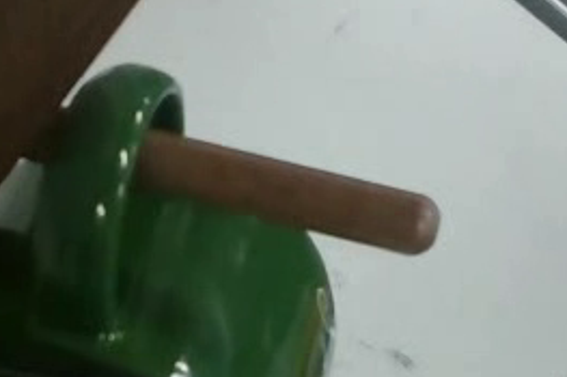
Which side of the image centre is crowded by the green handle, right or left?

left

In a left-to-right mirrored copy of this picture, which half holds the green handle: right or left?

right

